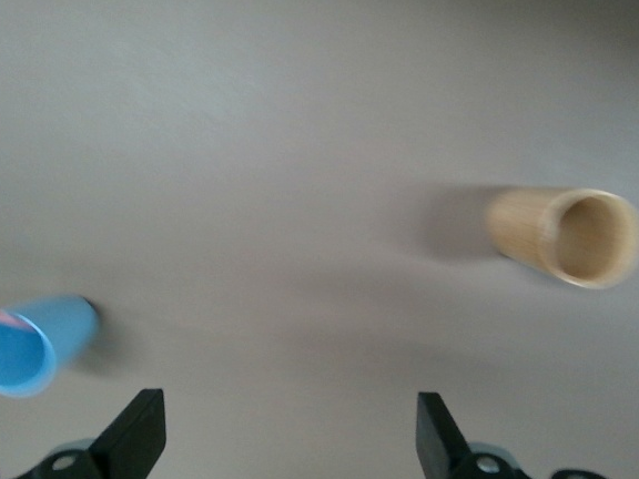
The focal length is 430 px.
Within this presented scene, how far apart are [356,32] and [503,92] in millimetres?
167

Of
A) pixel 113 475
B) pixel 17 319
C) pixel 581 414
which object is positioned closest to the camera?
pixel 113 475

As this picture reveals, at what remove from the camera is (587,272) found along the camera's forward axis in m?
0.374

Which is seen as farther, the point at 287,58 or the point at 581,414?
the point at 581,414

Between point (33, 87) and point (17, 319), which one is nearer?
point (17, 319)

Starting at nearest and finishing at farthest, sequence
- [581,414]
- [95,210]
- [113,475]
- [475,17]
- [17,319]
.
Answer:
[113,475]
[17,319]
[475,17]
[95,210]
[581,414]

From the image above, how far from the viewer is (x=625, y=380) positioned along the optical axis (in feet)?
1.645

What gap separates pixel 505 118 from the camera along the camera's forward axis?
0.456m

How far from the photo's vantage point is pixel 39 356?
0.458 meters

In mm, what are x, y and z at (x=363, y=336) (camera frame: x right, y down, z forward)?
(51, 112, 496)

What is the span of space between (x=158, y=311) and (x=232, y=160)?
0.634 feet

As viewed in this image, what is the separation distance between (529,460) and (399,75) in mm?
483

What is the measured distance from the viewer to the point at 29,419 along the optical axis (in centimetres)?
51.7

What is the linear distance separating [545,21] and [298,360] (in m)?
0.453

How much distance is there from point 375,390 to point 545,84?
38.8cm

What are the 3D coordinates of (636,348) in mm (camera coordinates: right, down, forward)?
(373, 129, 495)

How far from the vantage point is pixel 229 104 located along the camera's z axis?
0.457 m

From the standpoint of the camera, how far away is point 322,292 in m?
0.488

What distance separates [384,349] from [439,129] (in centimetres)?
25.5

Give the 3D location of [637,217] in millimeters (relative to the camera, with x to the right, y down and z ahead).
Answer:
(354, -24, 471)

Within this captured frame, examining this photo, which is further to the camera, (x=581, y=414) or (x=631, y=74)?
(x=581, y=414)

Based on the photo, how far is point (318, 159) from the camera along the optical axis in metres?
0.465

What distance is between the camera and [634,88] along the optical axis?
45.0cm
